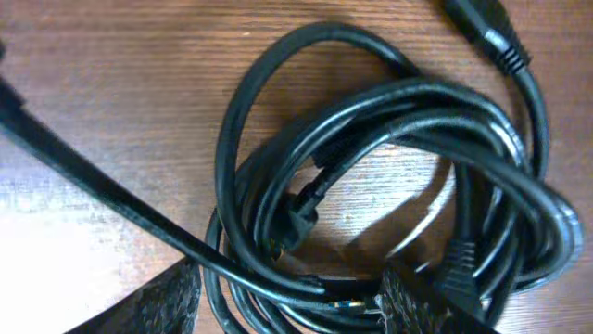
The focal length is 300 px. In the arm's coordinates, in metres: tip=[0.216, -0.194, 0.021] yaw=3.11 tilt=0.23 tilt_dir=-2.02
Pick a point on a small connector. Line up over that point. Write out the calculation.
Small connector: at (296, 218)
Spot straight below the gripper: (289, 243)
Offset right in the picture ≈ 0.003 m
Offset up in the picture ≈ 0.010 m
Picture right, in the arm's axes = (cos(yaw), sin(yaw)) = (cos(3.11), sin(3.11)) = (-1.000, 0.032)
Picture up, in the arm's axes = (-sin(yaw), cos(yaw)) = (-0.032, -1.000)
Move = offset right * picture right + offset up * picture up = 0.003 * (-1.000, 0.032) + 0.010 * (-0.032, -1.000) = (-0.003, -0.010) m
Target = tip + move = (0.216, -0.194) + (-0.003, -0.010) = (0.213, -0.204) m
Distance to move = sqrt((-0.003)^2 + (-0.010)^2) = 0.010 m
Lined up before the move (within 0.02 m)? 0.010 < 0.02, so yes
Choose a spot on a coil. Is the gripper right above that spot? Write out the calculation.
Coil: at (371, 167)
Spot straight below the gripper: (289, 243)
Offset right in the picture ≈ 0.034 m
Offset up in the picture ≈ 0.026 m
Picture right, in the arm's axes = (cos(yaw), sin(yaw)) = (cos(3.11), sin(3.11)) = (-1.000, 0.032)
Picture up, in the arm's axes = (-sin(yaw), cos(yaw)) = (-0.032, -1.000)
Move = offset right * picture right + offset up * picture up = 0.034 * (-1.000, 0.032) + 0.026 * (-0.032, -1.000) = (-0.035, -0.025) m
Target = tip + move = (0.216, -0.194) + (-0.035, -0.025) = (0.181, -0.219) m
Distance to move = sqrt((-0.035)^2 + (-0.025)^2) = 0.043 m
Lined up (within 0.02 m)? 0.043 >= 0.02, so no
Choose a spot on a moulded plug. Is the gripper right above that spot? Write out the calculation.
Moulded plug: at (482, 29)
Spot straight below the gripper: (289, 243)
Offset right in the picture ≈ 0.070 m
Offset up in the picture ≈ 0.078 m
Picture right, in the arm's axes = (cos(yaw), sin(yaw)) = (cos(3.11), sin(3.11)) = (-1.000, 0.032)
Picture up, in the arm's axes = (-sin(yaw), cos(yaw)) = (-0.032, -1.000)
Move = offset right * picture right + offset up * picture up = 0.070 * (-1.000, 0.032) + 0.078 * (-0.032, -1.000) = (-0.072, -0.076) m
Target = tip + move = (0.216, -0.194) + (-0.072, -0.076) = (0.144, -0.270) m
Distance to move = sqrt((-0.072)^2 + (-0.076)^2) = 0.105 m
Lined up (within 0.02 m)? 0.105 >= 0.02, so no
